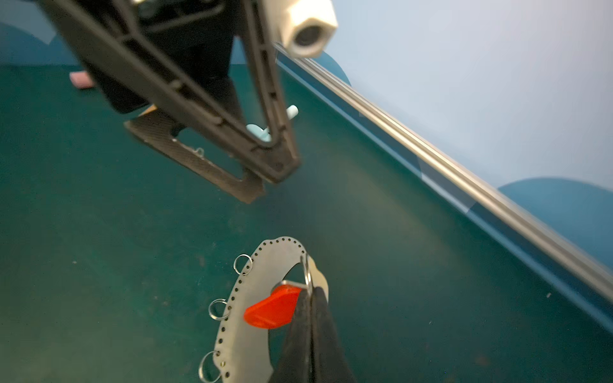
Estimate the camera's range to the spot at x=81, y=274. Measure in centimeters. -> Depth: 22.3 cm.
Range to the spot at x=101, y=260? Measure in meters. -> The camera is 0.237 m from the spot at x=101, y=260.
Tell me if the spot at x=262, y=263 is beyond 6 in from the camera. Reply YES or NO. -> YES
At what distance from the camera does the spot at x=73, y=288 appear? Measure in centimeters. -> Looks like 21.5 cm.
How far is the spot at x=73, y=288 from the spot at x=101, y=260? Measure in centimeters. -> Just about 2.9 cm.
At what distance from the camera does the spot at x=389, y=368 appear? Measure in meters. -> It's about 0.251 m away.
